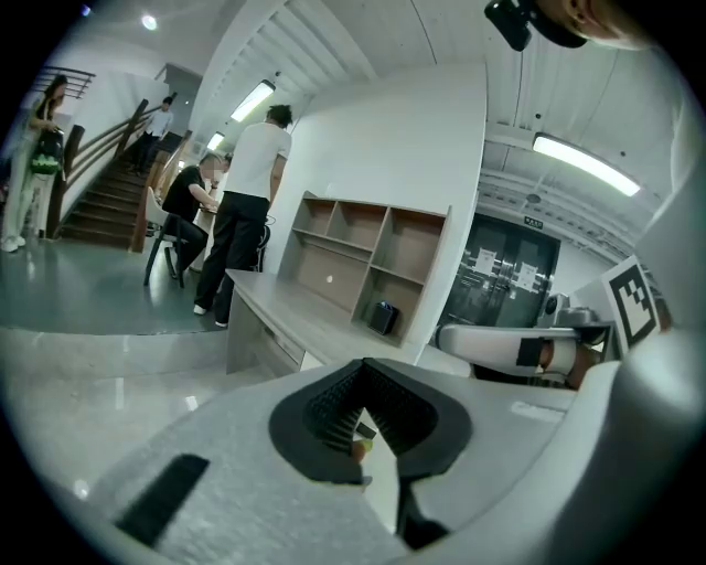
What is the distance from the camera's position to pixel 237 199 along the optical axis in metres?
0.833

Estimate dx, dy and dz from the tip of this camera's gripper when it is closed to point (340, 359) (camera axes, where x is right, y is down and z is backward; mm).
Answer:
(-54, 163, -319)

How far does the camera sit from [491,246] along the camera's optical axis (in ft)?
8.337

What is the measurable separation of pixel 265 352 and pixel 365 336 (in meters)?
0.678

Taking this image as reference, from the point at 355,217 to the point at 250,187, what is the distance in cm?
68.2

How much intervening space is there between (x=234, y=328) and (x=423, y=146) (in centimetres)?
150.8

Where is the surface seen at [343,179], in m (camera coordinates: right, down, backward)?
(-0.089, -0.669, -1.004)

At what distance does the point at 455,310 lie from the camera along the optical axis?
9.217 ft

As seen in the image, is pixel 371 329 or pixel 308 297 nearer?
pixel 371 329

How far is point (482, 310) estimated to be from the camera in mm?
2559

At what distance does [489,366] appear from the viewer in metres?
0.090

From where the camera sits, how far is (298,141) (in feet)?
4.584

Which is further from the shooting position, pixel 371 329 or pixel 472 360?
pixel 371 329

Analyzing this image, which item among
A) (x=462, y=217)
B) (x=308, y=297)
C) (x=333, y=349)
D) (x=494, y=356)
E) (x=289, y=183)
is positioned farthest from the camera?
(x=289, y=183)

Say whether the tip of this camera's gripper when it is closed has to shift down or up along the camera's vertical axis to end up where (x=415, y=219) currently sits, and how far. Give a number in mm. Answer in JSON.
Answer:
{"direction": "up", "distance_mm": 328}

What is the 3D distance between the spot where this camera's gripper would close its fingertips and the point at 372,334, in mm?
585

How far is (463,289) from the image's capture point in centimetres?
276.5

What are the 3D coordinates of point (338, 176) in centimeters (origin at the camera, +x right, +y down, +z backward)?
(-13.1, -71.8, -103.5)

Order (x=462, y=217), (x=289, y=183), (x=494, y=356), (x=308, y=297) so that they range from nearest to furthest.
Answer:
(x=494, y=356)
(x=462, y=217)
(x=308, y=297)
(x=289, y=183)

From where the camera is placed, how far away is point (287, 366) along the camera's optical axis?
0.838 metres

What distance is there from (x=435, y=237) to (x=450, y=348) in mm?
695

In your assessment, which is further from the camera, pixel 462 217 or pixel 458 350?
pixel 462 217

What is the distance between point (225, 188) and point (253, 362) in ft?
3.940

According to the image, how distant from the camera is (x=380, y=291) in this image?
81.3 centimetres

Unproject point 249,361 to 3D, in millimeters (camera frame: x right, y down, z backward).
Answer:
(-754, 572, -988)

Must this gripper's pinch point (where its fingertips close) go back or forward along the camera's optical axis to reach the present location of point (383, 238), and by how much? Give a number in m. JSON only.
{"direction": "forward", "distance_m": 0.614}

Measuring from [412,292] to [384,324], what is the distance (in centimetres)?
19.3
